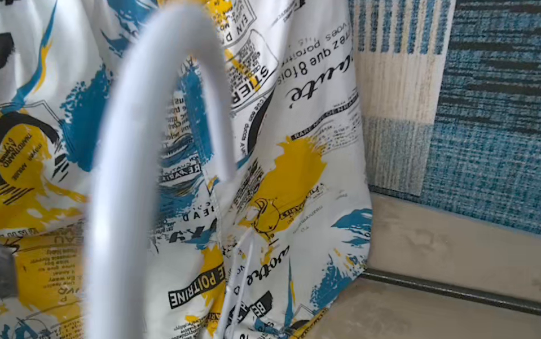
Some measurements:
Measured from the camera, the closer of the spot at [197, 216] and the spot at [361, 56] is the spot at [197, 216].
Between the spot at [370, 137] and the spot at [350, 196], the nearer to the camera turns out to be the spot at [350, 196].
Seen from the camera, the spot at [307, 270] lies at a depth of 0.498 m.
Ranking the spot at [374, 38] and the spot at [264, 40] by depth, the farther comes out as the spot at [374, 38].
